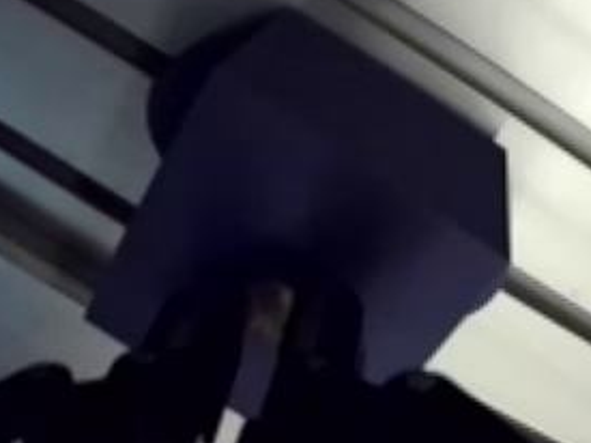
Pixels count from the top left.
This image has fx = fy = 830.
What's the distance from my viewpoint to the spot at (215, 218) (m)?
0.179
Does the camera see the spot at (407, 29) at a greater distance than the spot at (353, 229)? Write 1 for yes and 0 for no.
1
Who is nearer to the camera, the spot at (52, 168) or the spot at (203, 158)?
spot at (203, 158)
So how far away from us is the spot at (357, 160) in this picture (m)?
0.167
